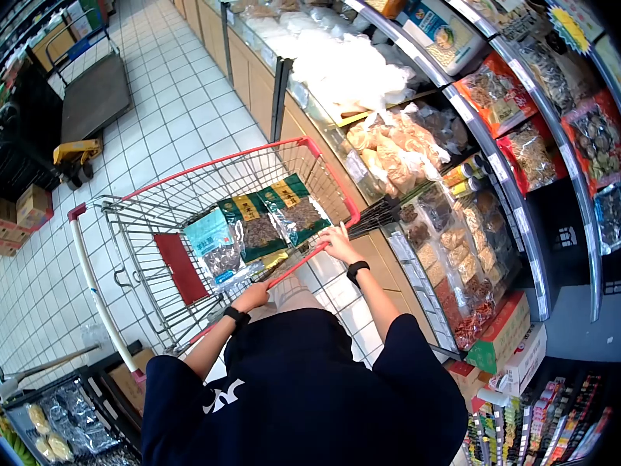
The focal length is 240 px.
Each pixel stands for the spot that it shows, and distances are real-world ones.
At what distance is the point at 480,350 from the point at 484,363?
0.102 meters

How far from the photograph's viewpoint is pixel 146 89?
1532 mm

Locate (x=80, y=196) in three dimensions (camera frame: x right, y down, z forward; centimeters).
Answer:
(-190.2, -29.7, 127.0)

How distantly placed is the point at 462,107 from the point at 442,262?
22.79 inches

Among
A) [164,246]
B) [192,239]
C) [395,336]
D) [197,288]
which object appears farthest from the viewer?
[192,239]

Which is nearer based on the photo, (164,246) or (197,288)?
(164,246)

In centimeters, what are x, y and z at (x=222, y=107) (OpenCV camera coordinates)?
(-68.0, -99.1, 160.6)

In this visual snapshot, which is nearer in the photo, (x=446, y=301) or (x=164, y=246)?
(x=164, y=246)

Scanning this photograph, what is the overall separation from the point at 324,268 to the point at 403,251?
2.662 ft

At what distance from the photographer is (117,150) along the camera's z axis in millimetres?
1380

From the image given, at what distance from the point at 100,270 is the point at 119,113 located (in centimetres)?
140.3

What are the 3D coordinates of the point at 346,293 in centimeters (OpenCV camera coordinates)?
(23.6, 40.0, 153.0)

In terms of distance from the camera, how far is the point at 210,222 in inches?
35.77

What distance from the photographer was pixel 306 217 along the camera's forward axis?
1003 mm

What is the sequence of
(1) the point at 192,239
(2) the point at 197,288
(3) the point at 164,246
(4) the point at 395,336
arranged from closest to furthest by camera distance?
(4) the point at 395,336, (3) the point at 164,246, (2) the point at 197,288, (1) the point at 192,239

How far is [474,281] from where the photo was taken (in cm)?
83.3

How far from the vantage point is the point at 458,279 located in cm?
84.6

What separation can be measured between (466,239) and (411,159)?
0.446 m

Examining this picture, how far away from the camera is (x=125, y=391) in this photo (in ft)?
2.311

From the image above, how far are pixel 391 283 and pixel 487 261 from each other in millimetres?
478

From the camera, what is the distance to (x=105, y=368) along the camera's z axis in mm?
694

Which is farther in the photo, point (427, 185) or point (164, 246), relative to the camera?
point (427, 185)

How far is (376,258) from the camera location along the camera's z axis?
3.362 feet
